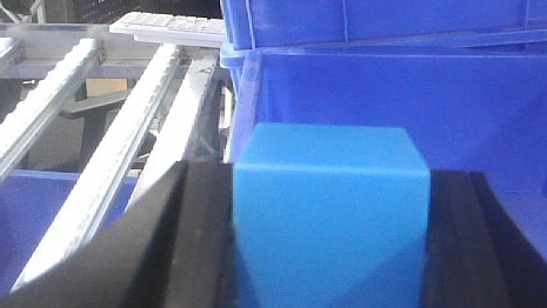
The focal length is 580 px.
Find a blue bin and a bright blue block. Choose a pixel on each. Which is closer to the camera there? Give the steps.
Blue bin: at (514, 119), depth ≈ 62.2 cm
Bright blue block: at (328, 233), depth ≈ 10.4 cm
Compare the depths: 10.4 < 62.2
Answer: bright blue block
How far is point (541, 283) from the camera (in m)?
0.085
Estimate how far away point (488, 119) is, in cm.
62.3
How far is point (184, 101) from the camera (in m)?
0.800
